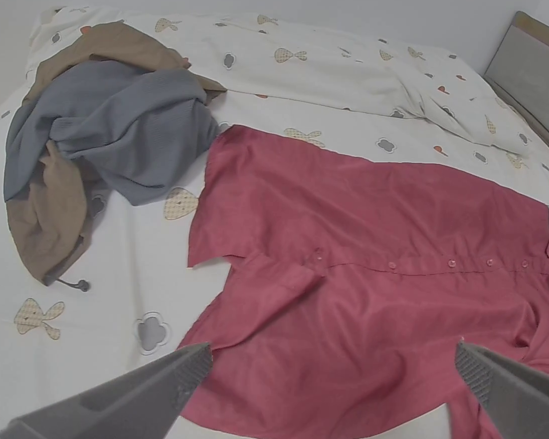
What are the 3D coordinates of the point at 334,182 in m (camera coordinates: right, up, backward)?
(0.090, 0.058, -0.390)

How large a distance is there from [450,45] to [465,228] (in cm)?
111.5

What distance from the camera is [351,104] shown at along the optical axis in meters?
0.574

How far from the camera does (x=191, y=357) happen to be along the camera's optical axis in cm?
8.6

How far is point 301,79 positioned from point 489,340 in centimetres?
63.0

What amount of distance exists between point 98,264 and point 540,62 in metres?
1.545

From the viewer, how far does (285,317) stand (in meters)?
0.277

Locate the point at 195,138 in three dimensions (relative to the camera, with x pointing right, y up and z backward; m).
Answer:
(-0.123, 0.123, -0.391)

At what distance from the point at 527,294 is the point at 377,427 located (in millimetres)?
311

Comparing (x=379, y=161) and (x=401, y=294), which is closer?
(x=401, y=294)

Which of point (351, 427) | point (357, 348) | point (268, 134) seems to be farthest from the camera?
point (268, 134)

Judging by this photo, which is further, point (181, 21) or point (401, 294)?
point (181, 21)

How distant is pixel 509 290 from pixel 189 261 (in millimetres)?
440

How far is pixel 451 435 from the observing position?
182mm

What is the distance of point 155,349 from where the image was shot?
25.3 cm

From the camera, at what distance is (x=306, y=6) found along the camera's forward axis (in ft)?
2.606

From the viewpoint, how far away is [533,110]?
28.11 inches

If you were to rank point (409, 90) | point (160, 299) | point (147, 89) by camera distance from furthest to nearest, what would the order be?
point (409, 90), point (147, 89), point (160, 299)

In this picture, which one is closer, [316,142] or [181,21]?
[316,142]

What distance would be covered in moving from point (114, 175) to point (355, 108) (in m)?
0.517

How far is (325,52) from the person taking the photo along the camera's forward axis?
58.9cm

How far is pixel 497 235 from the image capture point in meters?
0.323

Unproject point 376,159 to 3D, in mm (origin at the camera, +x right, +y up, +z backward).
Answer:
(192, 118, -467)
